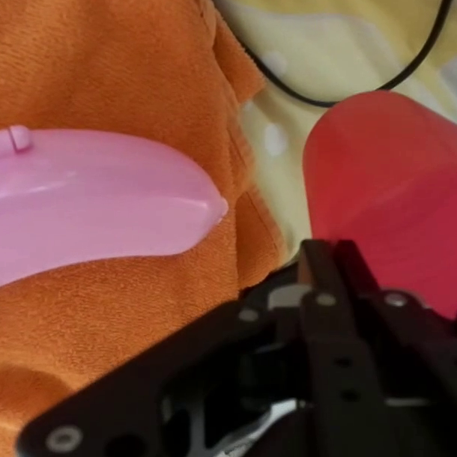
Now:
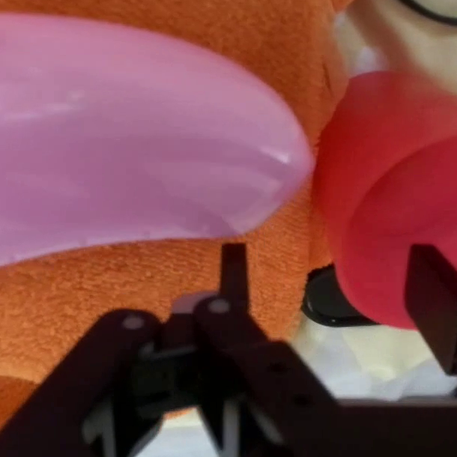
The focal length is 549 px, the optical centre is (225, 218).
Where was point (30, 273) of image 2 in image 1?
[44, 285]
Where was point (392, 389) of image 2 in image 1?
hidden
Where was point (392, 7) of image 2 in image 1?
[283, 97]
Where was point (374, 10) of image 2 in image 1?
[271, 99]
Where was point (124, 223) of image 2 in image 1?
[106, 245]
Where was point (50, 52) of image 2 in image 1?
[63, 152]
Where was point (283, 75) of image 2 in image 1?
[203, 150]
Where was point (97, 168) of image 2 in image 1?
[90, 213]
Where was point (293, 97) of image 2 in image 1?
[211, 164]
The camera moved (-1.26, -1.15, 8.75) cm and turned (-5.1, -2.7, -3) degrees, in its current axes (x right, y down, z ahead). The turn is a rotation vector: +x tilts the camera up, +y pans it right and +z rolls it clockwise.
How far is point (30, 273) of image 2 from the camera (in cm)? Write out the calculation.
Same point in image 1: (44, 285)
Lens distortion: small
With the camera's turn undone = (44, 285) rotated by (5.1, 2.7, 3) degrees = (71, 227)
Parallax in y = 227 - 273 = -46 px
Pixels from centre = 227 - 218 = 9 px
Depth = (focal length · move down - pixels from centre · move ahead) / parallax = (549 · (-1.15) - 9 · 8.75) / (-46) = (-631.35 - 78.75) / (-46) = -710.1 / (-46) = 15.4 cm
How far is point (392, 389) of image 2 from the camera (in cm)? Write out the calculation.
Same point in image 1: hidden, so can't triangulate
Depth by eye ≈ 32.0 cm
